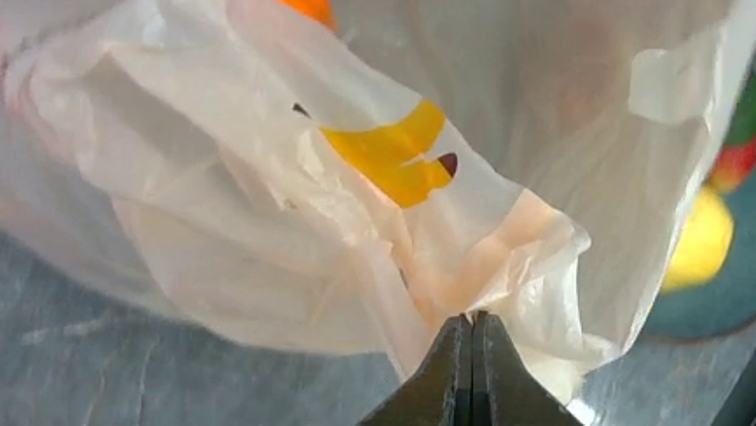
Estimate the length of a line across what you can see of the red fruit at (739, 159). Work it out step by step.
Actual size: about 3.4 cm
Endpoints: (713, 186), (755, 144)
Size in pixels = sqrt((755 - 713)^2 + (186 - 144)^2) = 59 px
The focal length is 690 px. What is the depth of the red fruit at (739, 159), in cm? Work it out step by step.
Depth = focal length * actual size / size in pixels = 690 * 3.4 / 59 = 39.8 cm
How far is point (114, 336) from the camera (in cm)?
34.5
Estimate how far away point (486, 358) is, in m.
0.117
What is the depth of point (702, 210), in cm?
36.5
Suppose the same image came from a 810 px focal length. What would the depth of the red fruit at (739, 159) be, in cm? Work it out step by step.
Depth = focal length * actual size / size in pixels = 810 * 3.4 / 59 = 46.7 cm
